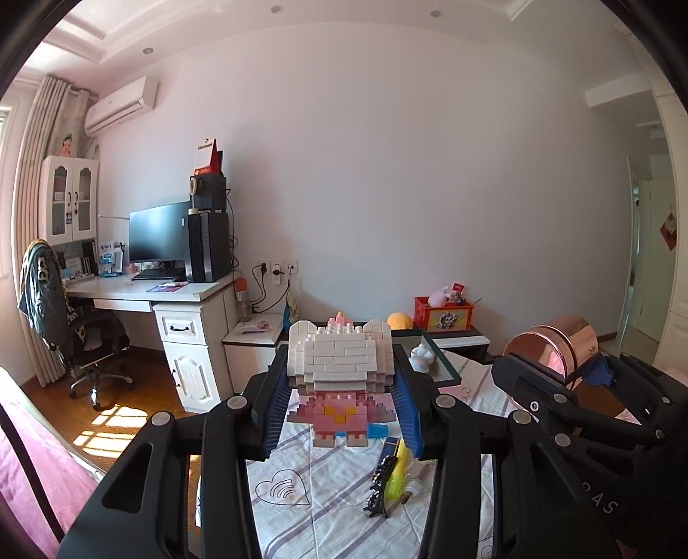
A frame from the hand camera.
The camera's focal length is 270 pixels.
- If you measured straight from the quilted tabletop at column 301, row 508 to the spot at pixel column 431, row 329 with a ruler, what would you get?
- Approx. 1.38 m
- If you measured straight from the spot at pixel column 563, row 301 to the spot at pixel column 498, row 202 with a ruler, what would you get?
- Approx. 1.12 m
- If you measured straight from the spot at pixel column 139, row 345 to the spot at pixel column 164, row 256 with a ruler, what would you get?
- Approx. 1.02 m
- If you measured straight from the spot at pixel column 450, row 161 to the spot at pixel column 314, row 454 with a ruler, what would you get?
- Approx. 1.74 m
